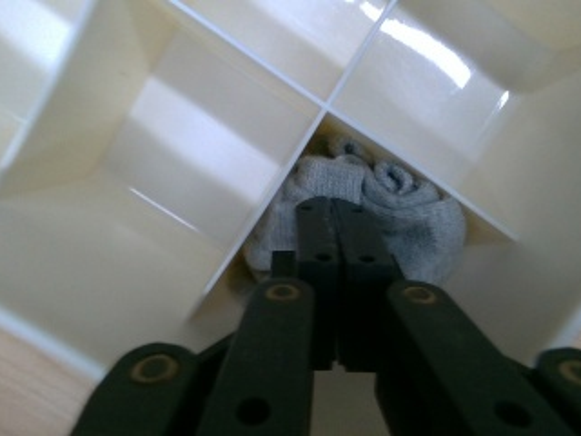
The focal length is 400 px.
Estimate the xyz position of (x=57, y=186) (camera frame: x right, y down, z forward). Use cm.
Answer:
(-7.2, -1.0, 12.2)

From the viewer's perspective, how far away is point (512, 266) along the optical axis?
0.092 meters

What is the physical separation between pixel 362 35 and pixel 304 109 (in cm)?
3.1

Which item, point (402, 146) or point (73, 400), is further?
point (73, 400)

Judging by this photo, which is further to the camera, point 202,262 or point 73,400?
point 73,400

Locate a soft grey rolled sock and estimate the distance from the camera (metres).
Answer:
[405,213], 0.094 metres

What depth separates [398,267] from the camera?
81 millimetres

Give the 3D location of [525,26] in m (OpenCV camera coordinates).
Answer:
(0.077, -0.063, 0.127)

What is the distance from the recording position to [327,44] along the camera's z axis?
0.434 ft

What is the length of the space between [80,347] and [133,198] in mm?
75

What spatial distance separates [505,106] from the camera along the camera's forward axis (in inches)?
5.29

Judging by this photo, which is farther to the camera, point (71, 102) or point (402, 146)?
point (402, 146)

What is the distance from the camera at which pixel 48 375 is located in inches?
6.35

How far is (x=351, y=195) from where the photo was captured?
9.8 cm

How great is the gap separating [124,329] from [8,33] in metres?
0.116

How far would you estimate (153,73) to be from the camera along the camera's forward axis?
135mm

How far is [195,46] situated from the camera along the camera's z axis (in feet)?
0.437

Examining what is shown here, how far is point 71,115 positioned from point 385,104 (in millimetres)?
97
